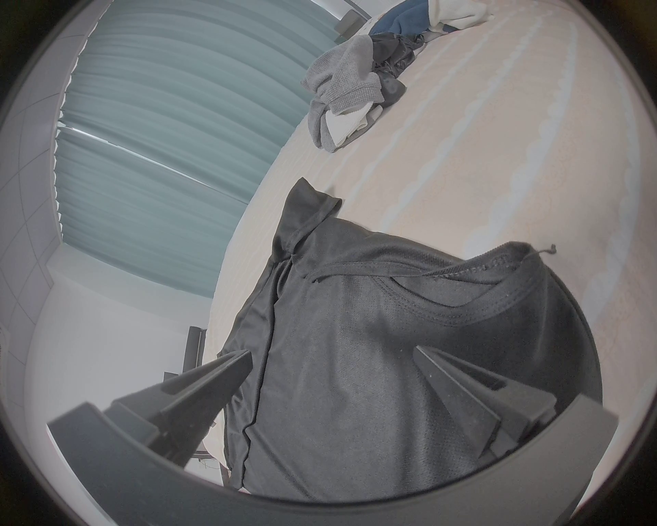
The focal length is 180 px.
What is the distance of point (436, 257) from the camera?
0.357ft

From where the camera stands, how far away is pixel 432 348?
7.9 centimetres

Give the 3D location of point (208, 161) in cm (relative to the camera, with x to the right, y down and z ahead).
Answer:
(-100.6, -85.5, 118.7)

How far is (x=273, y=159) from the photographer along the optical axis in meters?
1.331

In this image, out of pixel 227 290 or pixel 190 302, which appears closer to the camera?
pixel 227 290

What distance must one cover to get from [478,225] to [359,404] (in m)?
0.152

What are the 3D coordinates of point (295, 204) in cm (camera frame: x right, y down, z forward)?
(-4.4, -7.8, 22.7)

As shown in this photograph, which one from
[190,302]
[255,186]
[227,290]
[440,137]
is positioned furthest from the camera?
[190,302]

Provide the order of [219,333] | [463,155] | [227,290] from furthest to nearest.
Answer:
[227,290]
[219,333]
[463,155]

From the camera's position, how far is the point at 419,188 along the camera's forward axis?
0.139 meters

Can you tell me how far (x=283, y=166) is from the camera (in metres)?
0.660

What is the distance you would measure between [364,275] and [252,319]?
0.830 ft

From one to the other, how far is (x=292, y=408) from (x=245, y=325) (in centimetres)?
21.5

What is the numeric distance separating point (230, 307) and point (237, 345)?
0.257 m

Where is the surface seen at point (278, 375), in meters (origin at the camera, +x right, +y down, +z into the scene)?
(-0.063, 0.141, 0.198)

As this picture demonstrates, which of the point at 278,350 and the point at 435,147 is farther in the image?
the point at 278,350

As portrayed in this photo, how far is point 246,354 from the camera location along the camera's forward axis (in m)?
0.084

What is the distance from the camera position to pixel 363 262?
0.155 m

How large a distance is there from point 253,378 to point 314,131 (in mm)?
486

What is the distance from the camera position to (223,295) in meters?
0.744

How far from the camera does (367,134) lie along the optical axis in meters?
0.235

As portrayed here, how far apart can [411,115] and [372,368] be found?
28.0cm
